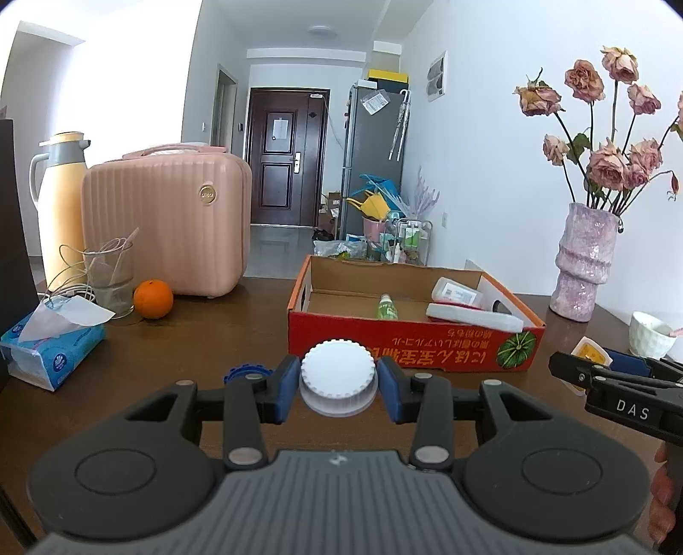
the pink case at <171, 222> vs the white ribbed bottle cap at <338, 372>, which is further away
The pink case.
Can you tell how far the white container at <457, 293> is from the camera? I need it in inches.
Approximately 18.9 in.
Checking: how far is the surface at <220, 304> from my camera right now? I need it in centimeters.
Approximately 48.3 cm.
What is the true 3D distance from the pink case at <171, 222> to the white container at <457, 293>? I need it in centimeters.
Approximately 45.5 cm.
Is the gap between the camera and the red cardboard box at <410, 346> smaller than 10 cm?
No.
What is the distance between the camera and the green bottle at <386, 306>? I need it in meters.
Approximately 0.460 m.
